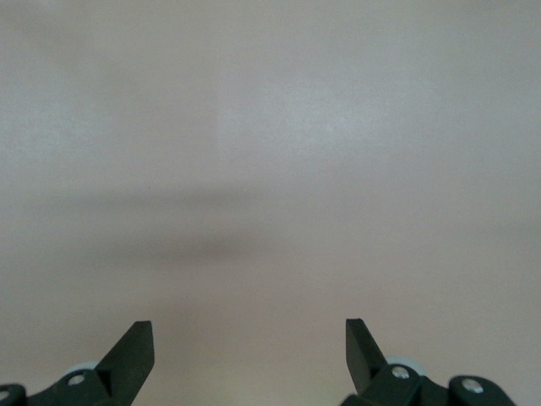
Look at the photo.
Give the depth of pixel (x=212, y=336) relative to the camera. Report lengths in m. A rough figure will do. 0.65 m
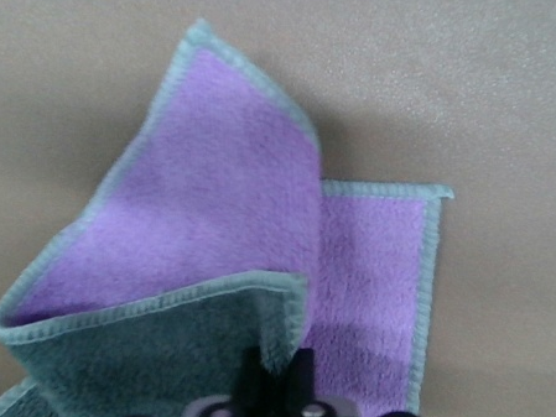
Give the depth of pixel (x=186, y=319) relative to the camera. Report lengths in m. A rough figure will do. 0.16 m
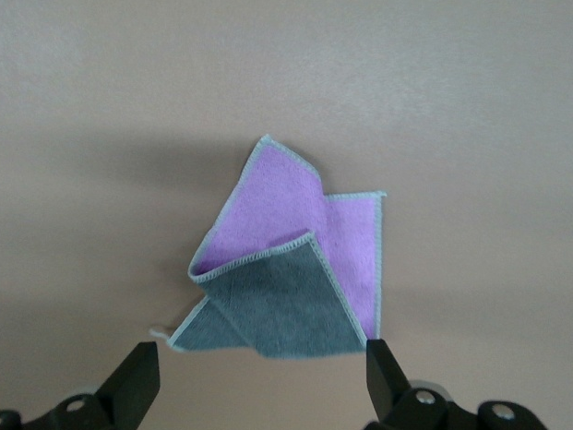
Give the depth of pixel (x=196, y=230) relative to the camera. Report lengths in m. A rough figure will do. 0.28 m
